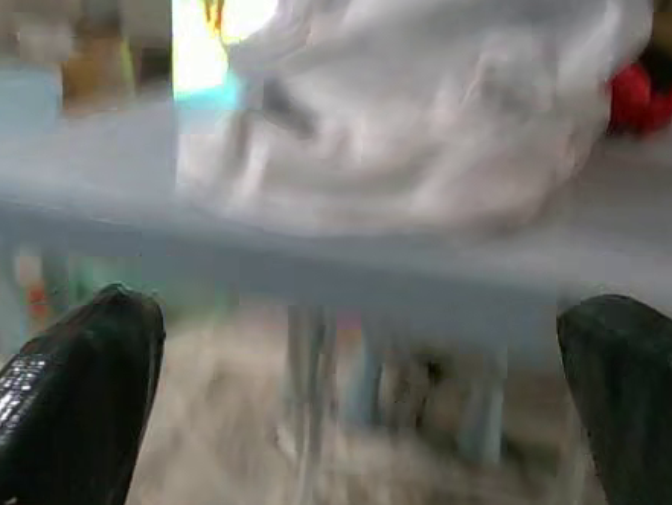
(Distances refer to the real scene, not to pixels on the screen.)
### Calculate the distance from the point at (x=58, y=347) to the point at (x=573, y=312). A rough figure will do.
0.08 m

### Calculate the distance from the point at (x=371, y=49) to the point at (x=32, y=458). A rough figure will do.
0.33 m

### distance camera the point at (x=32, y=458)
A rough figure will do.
0.06 m

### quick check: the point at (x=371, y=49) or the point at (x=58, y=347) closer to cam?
The point at (x=58, y=347)

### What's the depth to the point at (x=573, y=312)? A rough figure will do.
0.10 m

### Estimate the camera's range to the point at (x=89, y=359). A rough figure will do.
0.07 m

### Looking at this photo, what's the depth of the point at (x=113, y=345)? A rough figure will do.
0.08 m

